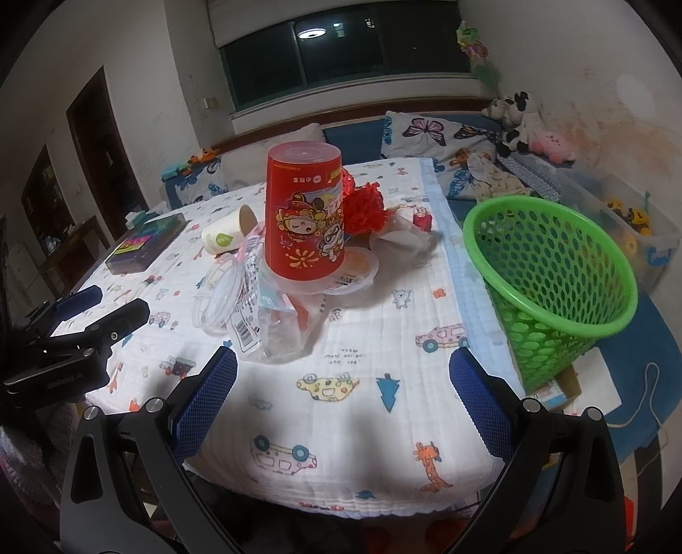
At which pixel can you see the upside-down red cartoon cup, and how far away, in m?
x=304, y=210, 0.188 m

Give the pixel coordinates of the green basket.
x=550, y=277

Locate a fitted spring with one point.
I don't see the fitted spring anywhere in the frame.

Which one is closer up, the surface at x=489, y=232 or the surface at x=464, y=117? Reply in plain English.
The closer one is the surface at x=489, y=232.

